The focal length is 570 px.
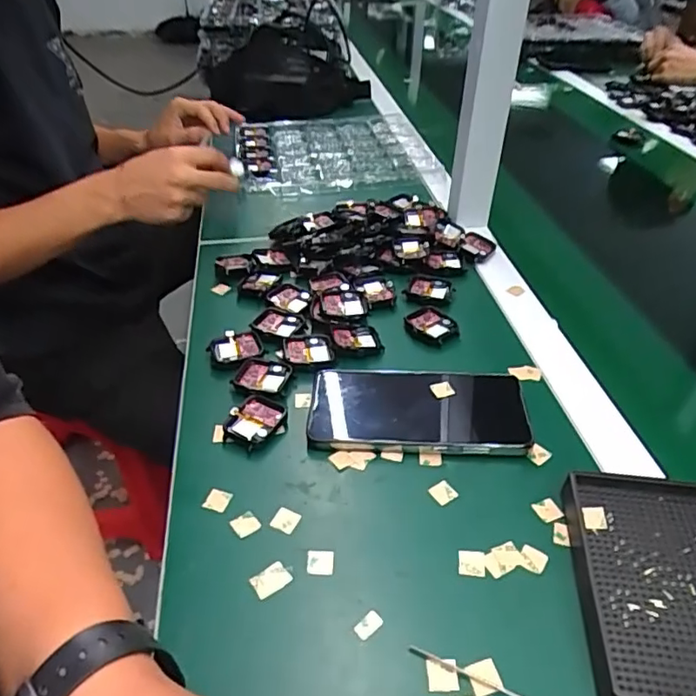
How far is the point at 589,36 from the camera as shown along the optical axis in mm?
1411

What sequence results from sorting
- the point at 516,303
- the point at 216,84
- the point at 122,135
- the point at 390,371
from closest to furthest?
the point at 390,371, the point at 516,303, the point at 122,135, the point at 216,84

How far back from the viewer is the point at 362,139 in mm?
913

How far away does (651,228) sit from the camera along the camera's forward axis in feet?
5.186

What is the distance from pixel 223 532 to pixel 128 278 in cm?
57.6

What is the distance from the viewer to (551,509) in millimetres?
377

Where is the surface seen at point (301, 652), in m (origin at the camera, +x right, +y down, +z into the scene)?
(-0.025, 0.165, 0.309)

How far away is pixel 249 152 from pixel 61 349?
39.0cm

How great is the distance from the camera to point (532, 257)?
2.571 feet

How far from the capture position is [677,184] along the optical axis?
137.3 cm

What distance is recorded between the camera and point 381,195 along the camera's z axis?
0.751m

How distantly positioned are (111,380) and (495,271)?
1.643ft

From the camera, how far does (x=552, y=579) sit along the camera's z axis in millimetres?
342

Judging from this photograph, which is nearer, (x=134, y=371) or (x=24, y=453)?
(x=24, y=453)

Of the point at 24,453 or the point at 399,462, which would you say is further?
the point at 399,462

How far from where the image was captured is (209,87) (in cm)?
118.5

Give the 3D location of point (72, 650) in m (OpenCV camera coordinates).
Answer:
(-0.113, 0.124, 0.234)

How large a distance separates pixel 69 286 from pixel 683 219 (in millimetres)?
1470

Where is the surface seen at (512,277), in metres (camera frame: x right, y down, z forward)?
(0.171, -0.072, 0.590)

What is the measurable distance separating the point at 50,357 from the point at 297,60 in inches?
27.35

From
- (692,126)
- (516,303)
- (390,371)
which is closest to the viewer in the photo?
(390,371)

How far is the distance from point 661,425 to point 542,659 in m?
0.796

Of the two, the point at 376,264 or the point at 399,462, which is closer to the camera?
the point at 399,462
